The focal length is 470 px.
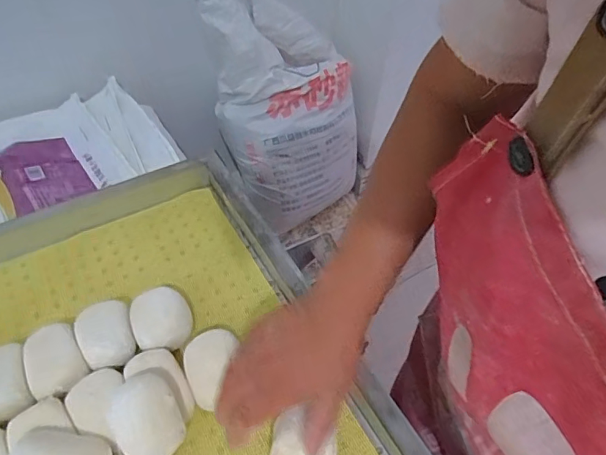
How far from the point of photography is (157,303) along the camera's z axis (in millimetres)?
524

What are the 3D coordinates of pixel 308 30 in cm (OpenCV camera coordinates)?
(1.6, -55.9, 131.2)

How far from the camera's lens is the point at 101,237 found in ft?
2.079

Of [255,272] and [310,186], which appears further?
[310,186]

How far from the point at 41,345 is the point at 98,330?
0.055 meters

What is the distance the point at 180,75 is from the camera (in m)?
1.279

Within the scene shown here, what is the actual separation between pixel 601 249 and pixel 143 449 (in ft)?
1.264

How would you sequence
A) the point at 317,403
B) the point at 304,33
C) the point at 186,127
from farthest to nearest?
the point at 186,127 > the point at 304,33 > the point at 317,403

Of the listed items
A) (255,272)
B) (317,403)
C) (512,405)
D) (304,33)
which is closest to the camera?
(512,405)

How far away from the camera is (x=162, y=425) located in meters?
0.423

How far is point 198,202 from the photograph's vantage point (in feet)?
2.205

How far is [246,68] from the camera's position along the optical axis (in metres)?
1.258

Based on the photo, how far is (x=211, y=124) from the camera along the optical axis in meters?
1.487

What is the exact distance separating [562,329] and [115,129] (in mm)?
1086

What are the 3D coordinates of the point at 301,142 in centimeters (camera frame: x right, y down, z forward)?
(-0.5, -25.2, 137.8)

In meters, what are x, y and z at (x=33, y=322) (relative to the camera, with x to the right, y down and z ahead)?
(-0.306, 0.107, 0.549)

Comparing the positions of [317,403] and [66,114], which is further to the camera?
[66,114]

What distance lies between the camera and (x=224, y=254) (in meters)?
0.615

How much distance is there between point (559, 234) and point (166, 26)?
1.086 m

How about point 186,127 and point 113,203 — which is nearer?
point 113,203

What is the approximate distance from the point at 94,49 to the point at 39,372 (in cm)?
85.6

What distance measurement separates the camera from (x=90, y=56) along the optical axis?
3.609ft

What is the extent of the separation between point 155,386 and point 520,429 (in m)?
0.301
